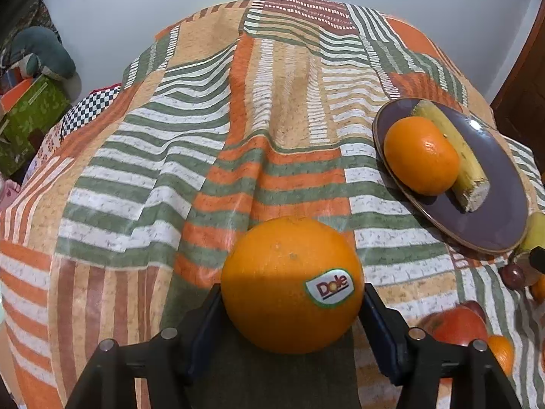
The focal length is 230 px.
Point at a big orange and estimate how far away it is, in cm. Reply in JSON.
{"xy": [292, 277], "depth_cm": 8.5}
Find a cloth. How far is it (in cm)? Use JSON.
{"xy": [239, 122], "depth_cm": 18.1}
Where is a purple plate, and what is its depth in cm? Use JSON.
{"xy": [492, 230], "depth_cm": 15.3}
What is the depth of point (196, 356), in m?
0.066
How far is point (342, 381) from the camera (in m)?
0.106
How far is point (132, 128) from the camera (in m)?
0.168
